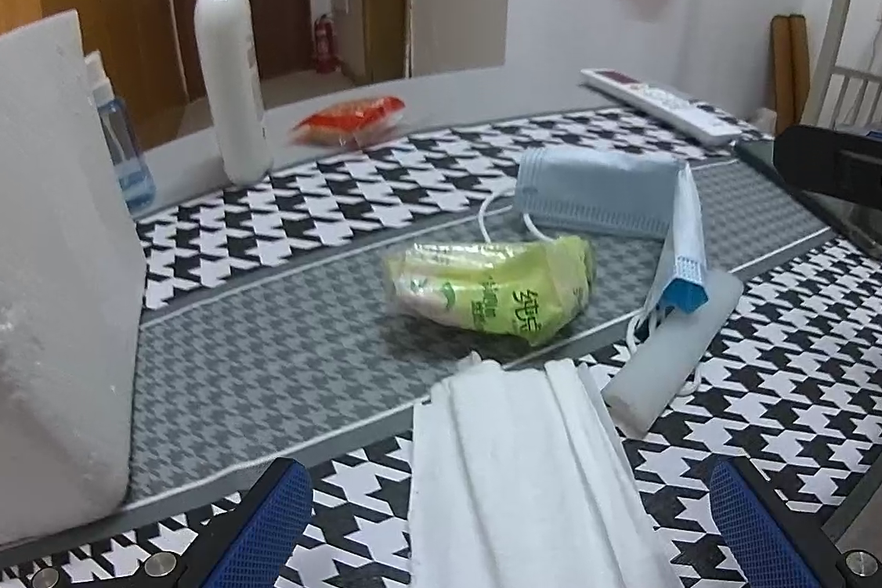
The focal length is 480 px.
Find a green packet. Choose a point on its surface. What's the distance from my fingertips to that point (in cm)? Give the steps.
Where the fingertips would meet: at (509, 445), depth ≈ 13.1 cm
Green packet: at (521, 289), depth ≈ 18.3 cm
Ahead = object depth − fingertip depth = 18.3 − 13.1 = 5.2 cm
Right of the fingertips ≈ 0.4 cm
Down from the fingertips ≈ -4.6 cm
Distance = √(ahead² + right² + down²) = √(5.2² + 0.4² + (-4.6)²) = 7.0 cm
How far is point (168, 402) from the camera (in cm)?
16.6
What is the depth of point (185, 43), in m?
2.46
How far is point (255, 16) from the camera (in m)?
2.63
